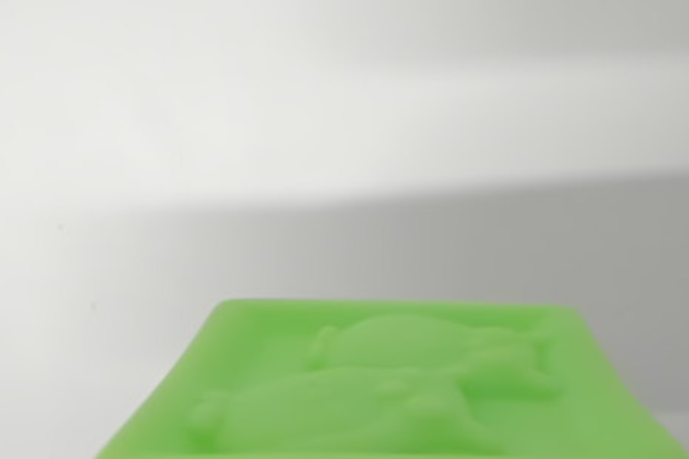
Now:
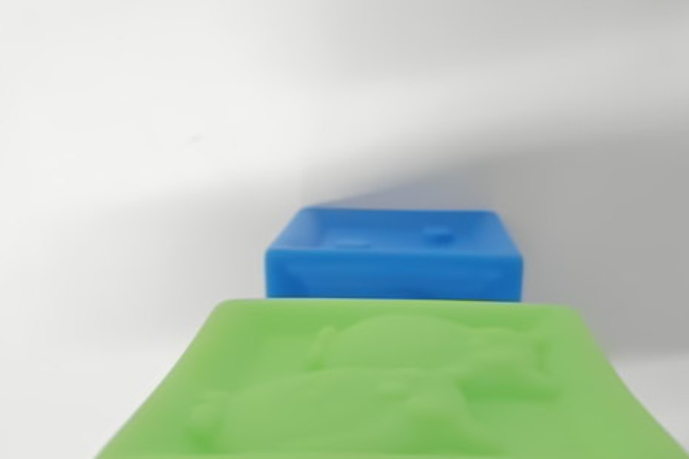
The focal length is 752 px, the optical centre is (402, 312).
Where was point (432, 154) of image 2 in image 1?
out of view
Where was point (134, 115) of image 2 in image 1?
out of view
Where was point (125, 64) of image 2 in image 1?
out of view
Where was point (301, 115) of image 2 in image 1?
out of view
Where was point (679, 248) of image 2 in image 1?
out of view
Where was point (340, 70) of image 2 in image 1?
out of view
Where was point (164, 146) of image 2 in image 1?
out of view
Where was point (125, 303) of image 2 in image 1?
out of view
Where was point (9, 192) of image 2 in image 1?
out of view
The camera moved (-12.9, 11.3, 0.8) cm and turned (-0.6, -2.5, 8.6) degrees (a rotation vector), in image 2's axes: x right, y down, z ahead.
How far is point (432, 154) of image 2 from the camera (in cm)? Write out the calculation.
In image 1: out of view, so can't triangulate
Depth by eye ≈ 19.9 cm
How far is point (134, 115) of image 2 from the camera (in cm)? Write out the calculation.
In image 1: out of view, so can't triangulate
Depth by eye ≈ 19.7 cm
